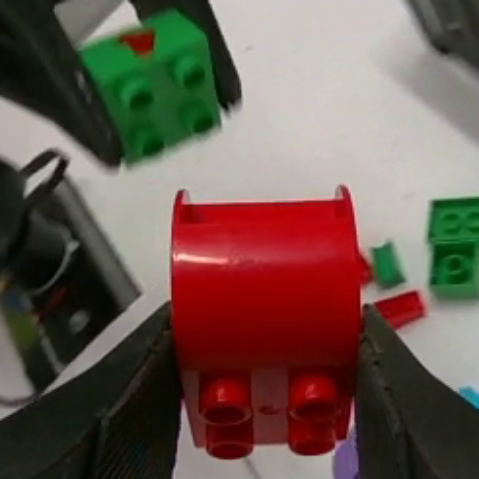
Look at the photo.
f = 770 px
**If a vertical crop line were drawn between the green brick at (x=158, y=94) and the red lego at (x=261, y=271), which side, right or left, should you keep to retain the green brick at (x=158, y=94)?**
left

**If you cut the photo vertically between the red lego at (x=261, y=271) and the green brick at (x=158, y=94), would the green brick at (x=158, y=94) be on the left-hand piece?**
yes

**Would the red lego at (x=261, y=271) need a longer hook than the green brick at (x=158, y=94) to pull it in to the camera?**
no

